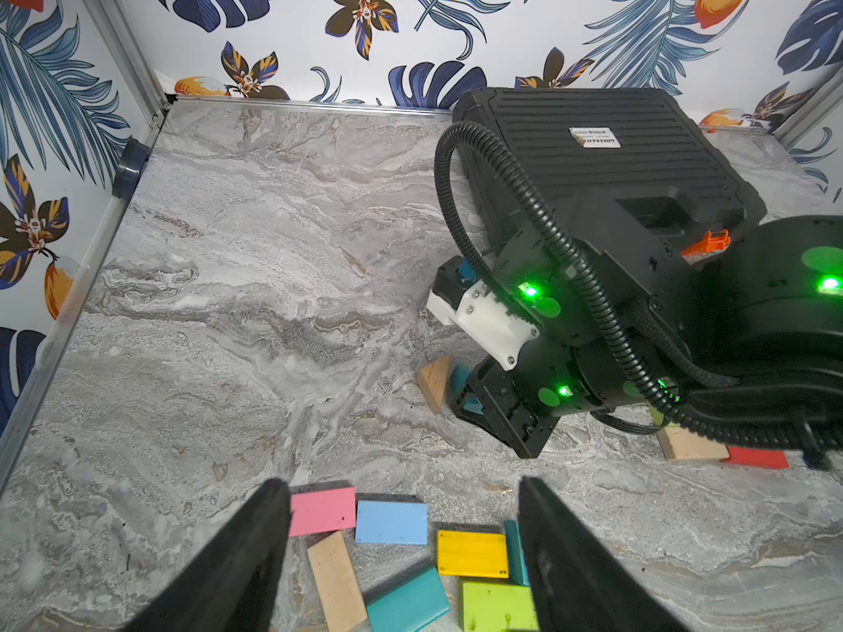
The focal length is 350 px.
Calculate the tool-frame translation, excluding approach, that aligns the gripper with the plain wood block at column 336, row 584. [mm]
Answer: left by 54; down by 226
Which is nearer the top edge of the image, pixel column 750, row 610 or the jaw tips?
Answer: the jaw tips
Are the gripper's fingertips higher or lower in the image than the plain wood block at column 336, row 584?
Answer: higher
